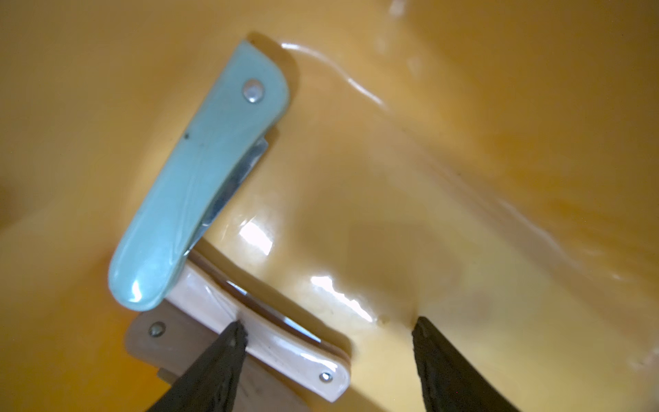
Is the pointing axis of your fingers within 2 inches of the storage box located at (x=463, y=143)? True or false?
Answer: False.
Along the viewing direction, how far away is the storage box located at (x=463, y=143) (inches)?
Answer: ~3 inches.
